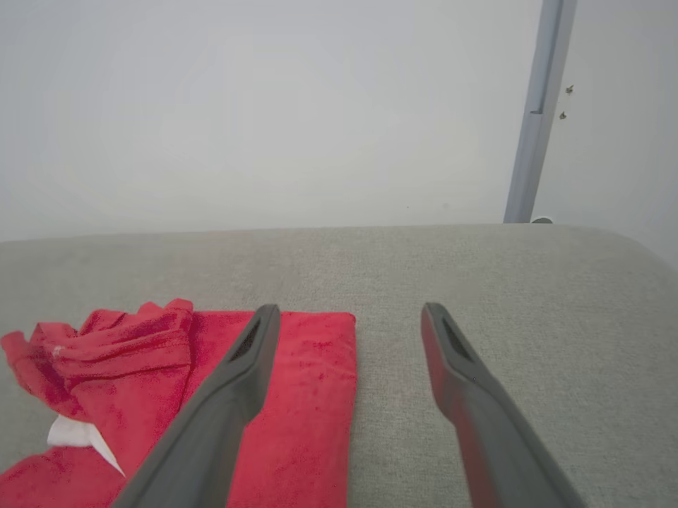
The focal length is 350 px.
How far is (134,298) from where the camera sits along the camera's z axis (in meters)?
0.349

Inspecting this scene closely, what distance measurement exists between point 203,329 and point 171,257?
0.205 m

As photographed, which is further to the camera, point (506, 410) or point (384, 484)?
point (384, 484)

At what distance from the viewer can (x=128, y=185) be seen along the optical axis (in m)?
0.624

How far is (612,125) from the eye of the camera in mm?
515

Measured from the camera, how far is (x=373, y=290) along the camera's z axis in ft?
1.050

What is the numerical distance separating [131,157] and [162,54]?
0.186 m

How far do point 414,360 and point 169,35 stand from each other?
0.542 metres

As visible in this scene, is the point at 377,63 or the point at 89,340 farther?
the point at 377,63

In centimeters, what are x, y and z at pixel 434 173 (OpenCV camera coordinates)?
(15.8, -13.3, 57.1)

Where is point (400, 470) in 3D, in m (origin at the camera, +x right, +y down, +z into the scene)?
(0.035, 0.124, 0.195)

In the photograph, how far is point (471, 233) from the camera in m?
0.392

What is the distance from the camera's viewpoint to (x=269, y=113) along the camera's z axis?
539 mm

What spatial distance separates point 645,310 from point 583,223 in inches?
15.52

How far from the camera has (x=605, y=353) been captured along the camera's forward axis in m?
0.245

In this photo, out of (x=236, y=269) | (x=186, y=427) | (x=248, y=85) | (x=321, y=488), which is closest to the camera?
(x=186, y=427)

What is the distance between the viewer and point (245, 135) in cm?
56.2

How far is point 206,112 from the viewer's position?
1.786 feet

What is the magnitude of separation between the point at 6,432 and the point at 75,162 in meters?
0.517

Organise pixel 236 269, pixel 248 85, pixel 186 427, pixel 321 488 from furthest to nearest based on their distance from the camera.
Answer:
pixel 248 85, pixel 236 269, pixel 321 488, pixel 186 427

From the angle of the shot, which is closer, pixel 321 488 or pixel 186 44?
pixel 321 488

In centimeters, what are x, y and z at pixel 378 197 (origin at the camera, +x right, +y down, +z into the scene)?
(6.9, -9.9, 60.4)

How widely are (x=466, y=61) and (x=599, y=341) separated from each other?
1.324 feet
